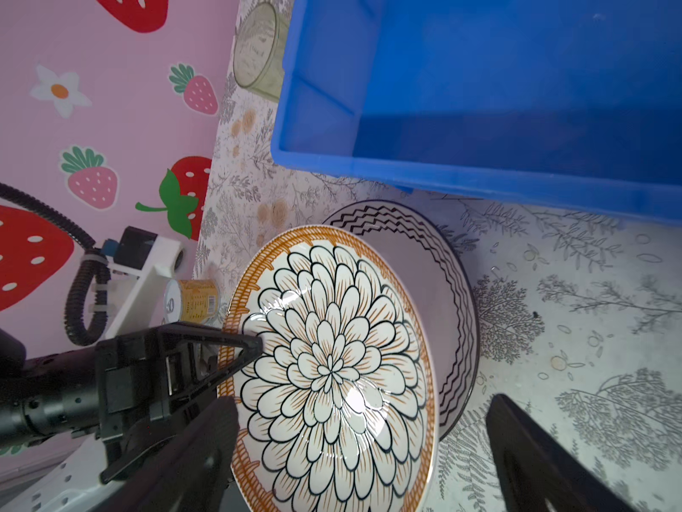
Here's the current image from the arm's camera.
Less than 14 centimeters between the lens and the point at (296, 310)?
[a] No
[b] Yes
a
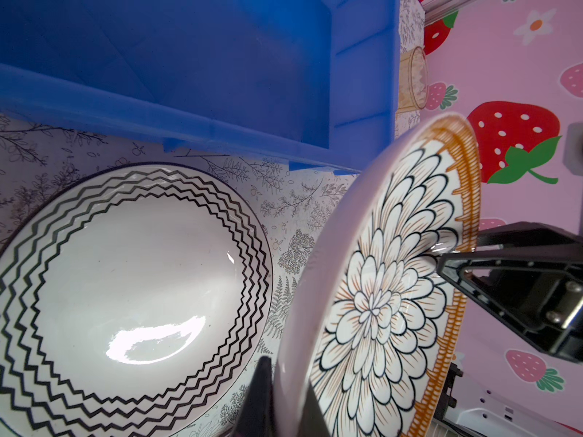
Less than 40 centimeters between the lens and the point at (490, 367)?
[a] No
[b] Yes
a
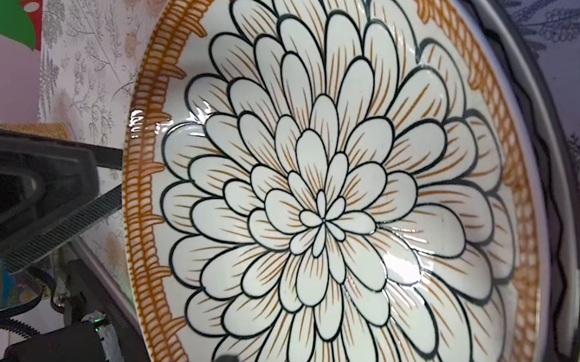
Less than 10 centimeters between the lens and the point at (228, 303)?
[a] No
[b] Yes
a
